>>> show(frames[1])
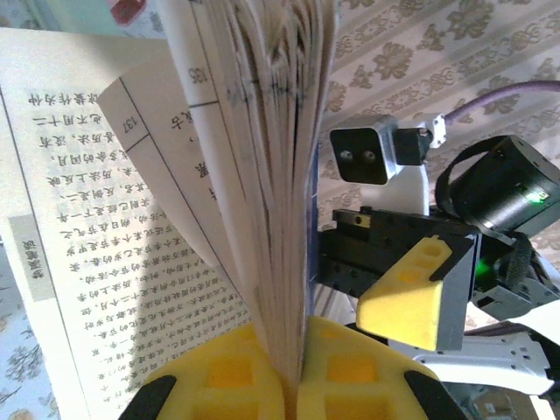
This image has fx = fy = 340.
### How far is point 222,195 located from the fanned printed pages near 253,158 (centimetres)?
Estimated: 1.2 centimeters.

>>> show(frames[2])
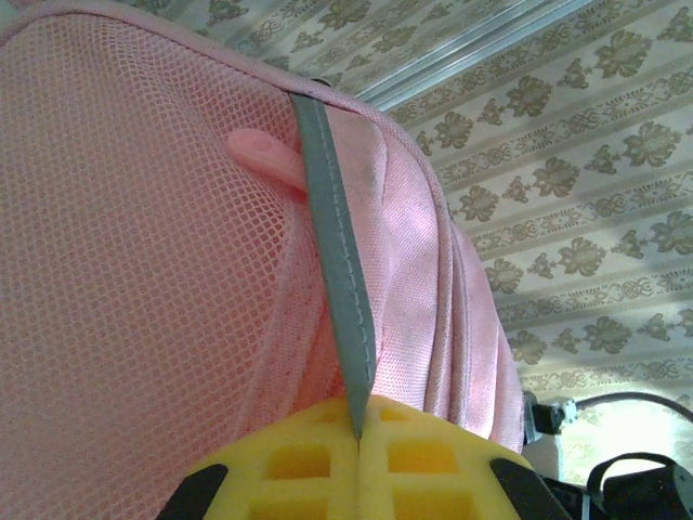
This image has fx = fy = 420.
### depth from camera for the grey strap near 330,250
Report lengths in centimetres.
It's 8.1 centimeters away.

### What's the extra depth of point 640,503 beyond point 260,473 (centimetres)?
About 26.6 centimeters.

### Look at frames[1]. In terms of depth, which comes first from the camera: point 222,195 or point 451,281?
I'd say point 222,195.

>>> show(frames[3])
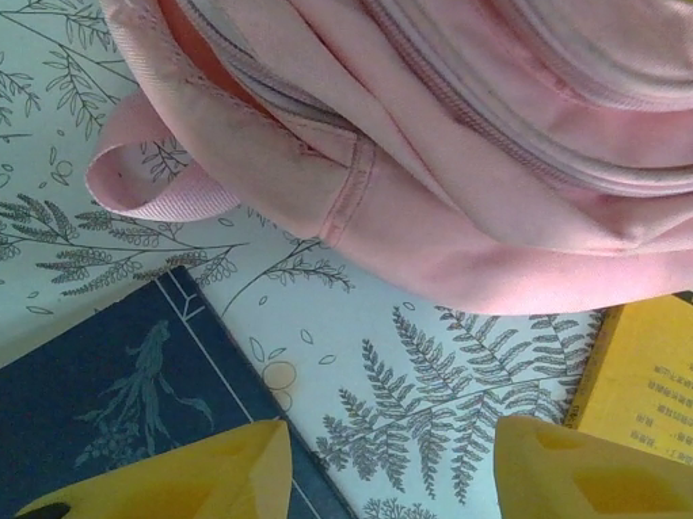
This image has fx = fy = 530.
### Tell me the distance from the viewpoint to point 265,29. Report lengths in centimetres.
13.5 centimeters from the camera.

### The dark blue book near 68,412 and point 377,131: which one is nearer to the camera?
Point 377,131 is closer.

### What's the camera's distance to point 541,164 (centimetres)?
Around 14.3 centimeters.

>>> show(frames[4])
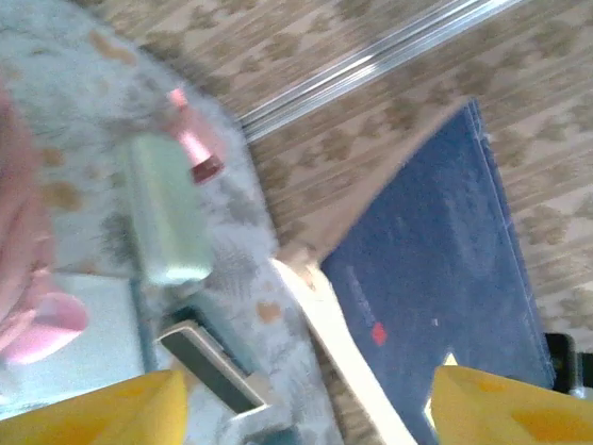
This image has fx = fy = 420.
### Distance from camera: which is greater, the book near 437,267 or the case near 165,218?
My answer is the case.

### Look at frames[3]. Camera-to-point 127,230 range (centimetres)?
Point 127,230 sits about 20.7 centimeters away.

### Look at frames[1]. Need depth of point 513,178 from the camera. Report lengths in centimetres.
The depth is 23.1 centimeters.

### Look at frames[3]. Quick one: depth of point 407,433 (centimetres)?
That's 21.1 centimeters.

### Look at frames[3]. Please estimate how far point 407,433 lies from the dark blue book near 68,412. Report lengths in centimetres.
12.2 centimeters or so.

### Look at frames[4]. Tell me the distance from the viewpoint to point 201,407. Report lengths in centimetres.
Depth: 41.4 centimeters.

